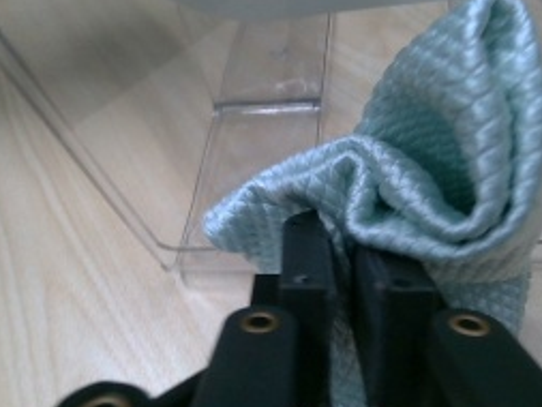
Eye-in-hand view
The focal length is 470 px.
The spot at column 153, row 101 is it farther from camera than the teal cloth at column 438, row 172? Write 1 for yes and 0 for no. 1
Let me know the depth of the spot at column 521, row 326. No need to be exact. 13 cm from the camera.
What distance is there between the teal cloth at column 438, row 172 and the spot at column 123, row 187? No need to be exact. The distance is about 14 cm.
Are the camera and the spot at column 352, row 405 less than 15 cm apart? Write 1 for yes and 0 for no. 1
